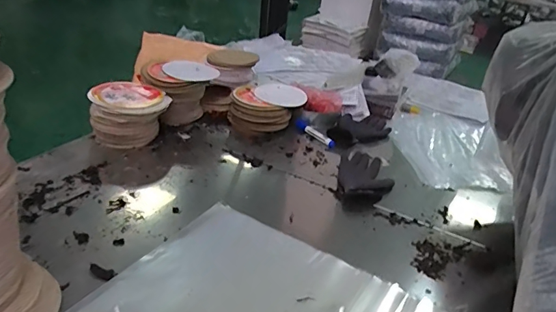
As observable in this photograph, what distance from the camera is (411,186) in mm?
974

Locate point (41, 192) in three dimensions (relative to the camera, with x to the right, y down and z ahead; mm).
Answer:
(-420, 64, 786)

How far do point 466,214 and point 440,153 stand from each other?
24.9cm

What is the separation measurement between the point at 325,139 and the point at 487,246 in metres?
0.435

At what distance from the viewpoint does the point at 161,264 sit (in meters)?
0.671

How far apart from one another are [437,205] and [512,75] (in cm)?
29.1

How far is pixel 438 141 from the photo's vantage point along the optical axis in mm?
1183

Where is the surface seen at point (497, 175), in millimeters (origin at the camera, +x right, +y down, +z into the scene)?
(524, 47, 1059)

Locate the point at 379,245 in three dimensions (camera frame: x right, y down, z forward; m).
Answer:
(0.183, 0.161, 0.797)

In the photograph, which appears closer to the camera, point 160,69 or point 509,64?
point 509,64

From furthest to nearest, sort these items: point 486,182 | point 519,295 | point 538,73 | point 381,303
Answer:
1. point 486,182
2. point 538,73
3. point 381,303
4. point 519,295

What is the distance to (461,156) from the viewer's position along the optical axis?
1.126 meters

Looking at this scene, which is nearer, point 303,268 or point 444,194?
point 303,268

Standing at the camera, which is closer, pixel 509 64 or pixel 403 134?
pixel 509 64

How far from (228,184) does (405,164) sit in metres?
0.435

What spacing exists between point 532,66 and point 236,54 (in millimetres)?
762

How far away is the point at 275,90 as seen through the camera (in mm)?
1168

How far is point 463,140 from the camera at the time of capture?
1.203 metres

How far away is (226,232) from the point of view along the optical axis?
736mm

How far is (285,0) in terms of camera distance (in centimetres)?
208.3

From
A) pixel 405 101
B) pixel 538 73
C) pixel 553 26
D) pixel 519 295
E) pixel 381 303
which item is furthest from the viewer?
pixel 405 101

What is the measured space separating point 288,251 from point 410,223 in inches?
10.66

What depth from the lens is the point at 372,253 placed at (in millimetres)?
783
